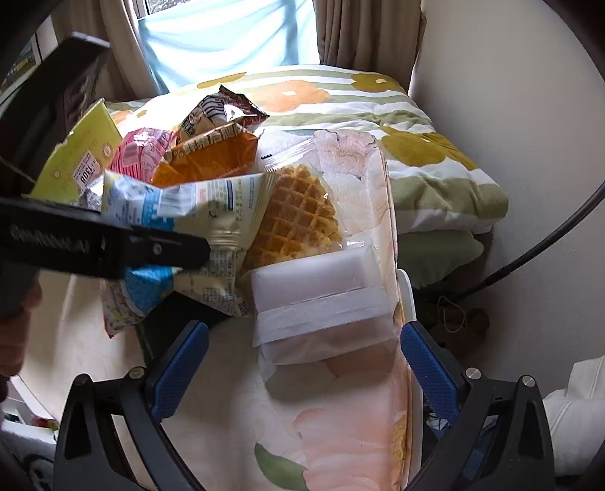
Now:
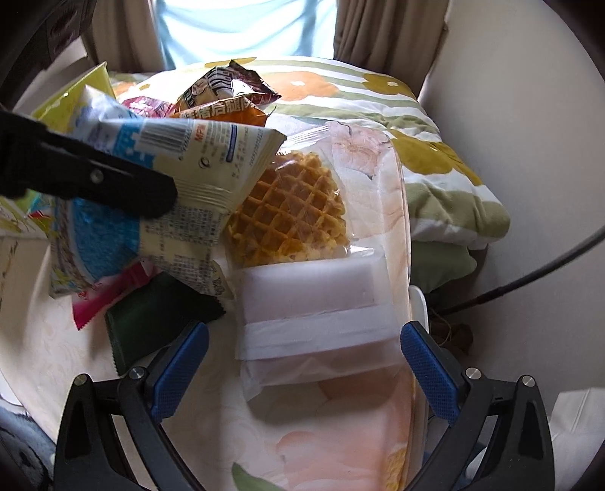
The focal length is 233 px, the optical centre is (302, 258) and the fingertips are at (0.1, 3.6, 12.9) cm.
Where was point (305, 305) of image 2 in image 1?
[304, 293]
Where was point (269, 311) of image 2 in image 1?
[275, 301]
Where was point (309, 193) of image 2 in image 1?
[301, 200]
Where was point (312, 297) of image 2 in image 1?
[310, 286]
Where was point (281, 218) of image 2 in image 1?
[279, 224]
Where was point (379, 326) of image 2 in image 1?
[369, 305]
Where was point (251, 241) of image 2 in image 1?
[257, 247]
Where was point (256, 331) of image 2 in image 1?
[265, 319]
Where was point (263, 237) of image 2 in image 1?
[266, 242]
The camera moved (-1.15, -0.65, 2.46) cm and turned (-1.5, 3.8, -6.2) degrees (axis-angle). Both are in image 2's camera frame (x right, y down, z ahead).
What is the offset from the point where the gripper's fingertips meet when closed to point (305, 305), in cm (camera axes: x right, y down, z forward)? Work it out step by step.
In image 1: (304, 293)
Lens distortion: small
Corrected for the turn = (304, 293) rotated by (1.5, -3.8, 6.2) degrees = (285, 286)
Shift in x = 285 - 305 = -20 px
Pixels from centre = 285 - 302 = -17 px
Depth = (focal length * move right - pixels from centre * move ahead) / shift = (233 * (-1.15) - (-17) * 2.46) / (-20) = (-267.95 - (-41.82)) / (-20) = -226.13 / (-20) = 11.3 cm
Right of the camera = (x - centre x) * depth / focal length = (305 - 302) * 11.3 / 233 = 0.1 cm
Down from the camera = (y - centre y) * depth / focal length = (305 - 258) * 11.3 / 233 = 2.3 cm
Offset = (right, down, depth) - fingertips = (0.1, 2.3, 11.3) - (0.1, 3.6, 12.9) = (0.0, -1.3, -1.6) cm
Between the fingers? maybe
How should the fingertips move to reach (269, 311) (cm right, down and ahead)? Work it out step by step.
In image 1: (275, 301)
Lens distortion: small
Corrected for the turn = (275, 301) rotated by (1.5, -3.8, 6.2) degrees = (255, 291)
Shift in y = 291 - 311 = -20 px
Pixels from centre = 291 - 258 = 33 px
Depth = (focal length * move down - pixels from centre * move ahead) / shift = (233 * (-0.65) - 33 * 2.46) / (-20) = (-151.45 - 81.18) / (-20) = -232.63 / (-20) = 11.6 cm
Right of the camera = (x - centre x) * depth / focal length = (269 - 302) * 11.6 / 233 = -1.6 cm
Down from the camera = (y - centre y) * depth / focal length = (311 - 258) * 11.6 / 233 = 2.6 cm
Offset = (right, down, depth) - fingertips = (-1.6, 2.6, 11.6) - (0.1, 3.6, 12.9) = (-1.7, -1.0, -1.3) cm
Between the fingers? maybe
